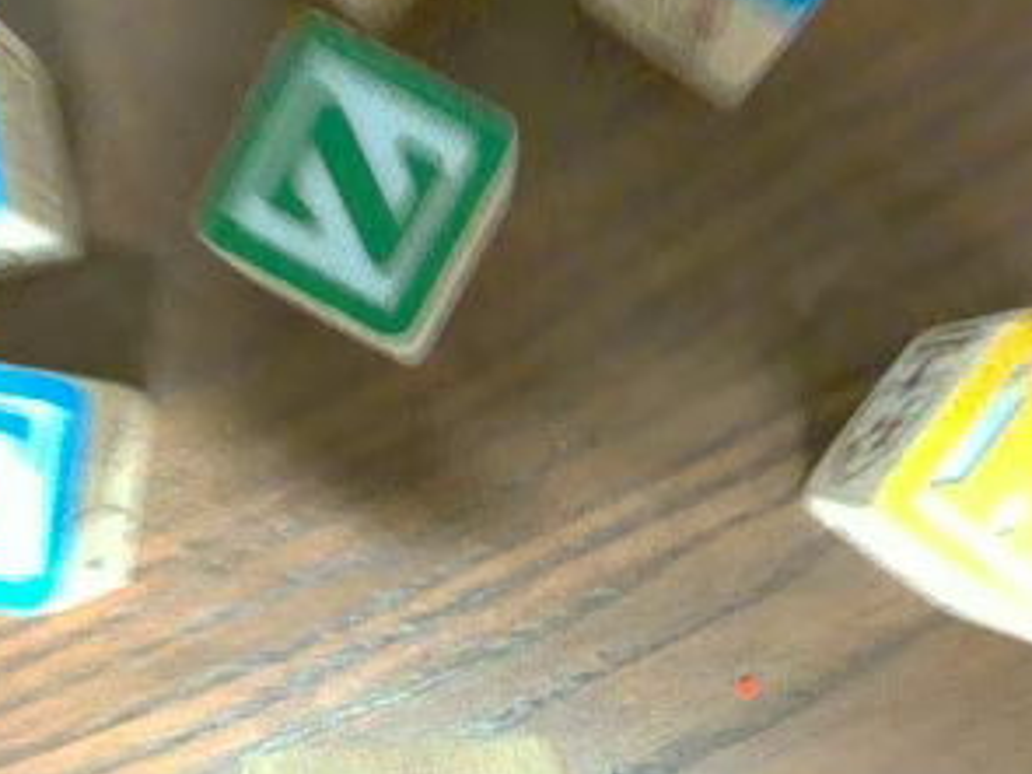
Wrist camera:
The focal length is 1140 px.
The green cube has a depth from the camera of 13 cm.
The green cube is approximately 3 cm in width.
